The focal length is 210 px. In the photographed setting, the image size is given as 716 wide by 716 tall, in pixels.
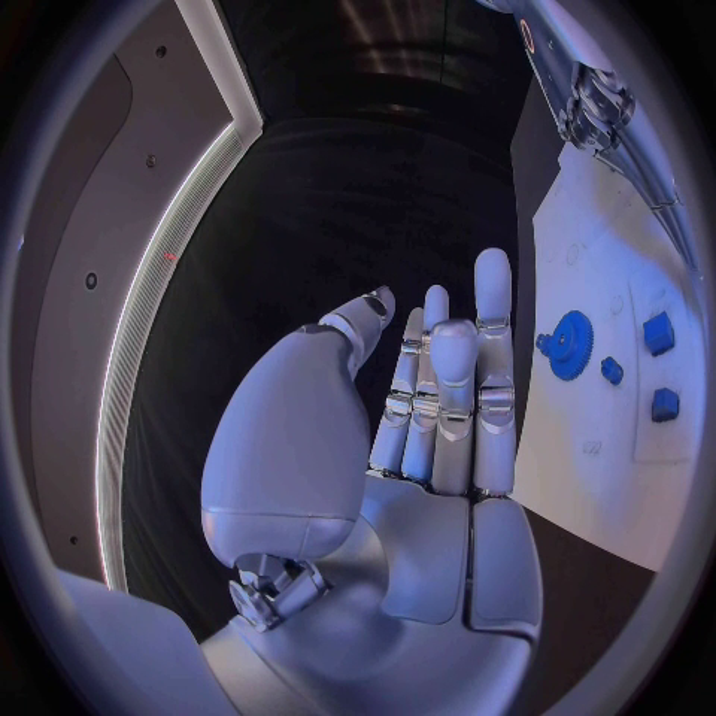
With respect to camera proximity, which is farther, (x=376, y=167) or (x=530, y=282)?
(x=376, y=167)

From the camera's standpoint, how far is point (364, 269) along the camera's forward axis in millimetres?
706

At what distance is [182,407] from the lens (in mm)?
753

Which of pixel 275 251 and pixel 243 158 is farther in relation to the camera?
pixel 243 158

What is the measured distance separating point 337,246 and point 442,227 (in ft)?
1.348

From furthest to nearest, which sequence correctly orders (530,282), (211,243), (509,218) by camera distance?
1. (211,243)
2. (509,218)
3. (530,282)

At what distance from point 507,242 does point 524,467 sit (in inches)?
29.47

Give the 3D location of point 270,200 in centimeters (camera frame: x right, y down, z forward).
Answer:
(-47.4, -67.2, 89.3)

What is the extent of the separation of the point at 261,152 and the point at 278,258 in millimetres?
927

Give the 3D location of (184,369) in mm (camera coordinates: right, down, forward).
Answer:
(-878, 39, 791)

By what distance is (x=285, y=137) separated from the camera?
1.031 metres

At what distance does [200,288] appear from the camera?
0.874 m

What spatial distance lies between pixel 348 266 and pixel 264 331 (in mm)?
377

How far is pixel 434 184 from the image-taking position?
2.393ft

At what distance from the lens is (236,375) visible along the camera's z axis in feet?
2.391

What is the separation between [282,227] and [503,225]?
3.154 feet

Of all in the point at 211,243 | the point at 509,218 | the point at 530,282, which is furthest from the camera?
the point at 211,243

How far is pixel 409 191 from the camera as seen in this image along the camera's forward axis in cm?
74.2

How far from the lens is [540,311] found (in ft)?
0.709

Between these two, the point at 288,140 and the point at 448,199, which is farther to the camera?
the point at 288,140

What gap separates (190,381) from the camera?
770 millimetres

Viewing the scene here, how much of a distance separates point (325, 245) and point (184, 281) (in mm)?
947

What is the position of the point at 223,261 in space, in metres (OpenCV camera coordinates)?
(-0.714, -0.407, 0.873)
